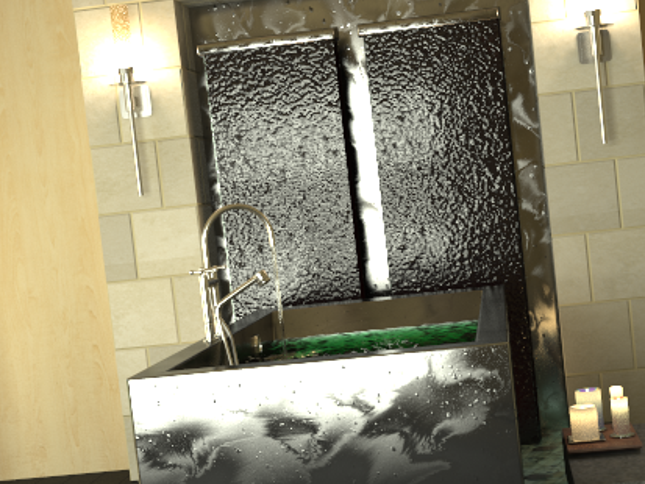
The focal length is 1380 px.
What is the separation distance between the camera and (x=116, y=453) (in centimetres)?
669

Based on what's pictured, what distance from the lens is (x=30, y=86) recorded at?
21.9 ft

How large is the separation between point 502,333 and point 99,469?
328 cm

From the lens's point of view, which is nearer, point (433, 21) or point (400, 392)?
point (400, 392)

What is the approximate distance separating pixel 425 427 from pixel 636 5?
2.89 m

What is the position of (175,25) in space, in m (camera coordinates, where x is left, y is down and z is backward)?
(0.65, -0.96, -6.23)

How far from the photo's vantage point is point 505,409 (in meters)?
3.73

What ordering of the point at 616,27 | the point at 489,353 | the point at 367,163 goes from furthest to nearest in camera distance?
1. the point at 367,163
2. the point at 616,27
3. the point at 489,353

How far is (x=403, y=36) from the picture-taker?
6.12 m

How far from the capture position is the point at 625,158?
601 centimetres

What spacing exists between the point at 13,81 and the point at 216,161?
1156 mm

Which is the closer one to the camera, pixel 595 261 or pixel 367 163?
pixel 595 261

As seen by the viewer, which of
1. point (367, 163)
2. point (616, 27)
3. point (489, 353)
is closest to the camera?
point (489, 353)

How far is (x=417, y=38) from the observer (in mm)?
6116

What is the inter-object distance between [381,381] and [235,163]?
8.65ft

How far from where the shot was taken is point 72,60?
663 centimetres

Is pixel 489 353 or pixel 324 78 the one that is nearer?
pixel 489 353

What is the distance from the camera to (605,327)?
19.9 feet

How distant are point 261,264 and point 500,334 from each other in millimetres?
2453

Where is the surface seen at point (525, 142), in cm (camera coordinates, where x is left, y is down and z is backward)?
(-93, -45, -636)

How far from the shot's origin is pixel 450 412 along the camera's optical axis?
3754 mm

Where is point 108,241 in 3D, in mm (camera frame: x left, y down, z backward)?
(970, -2, -6313)

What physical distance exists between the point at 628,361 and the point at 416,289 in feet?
3.23
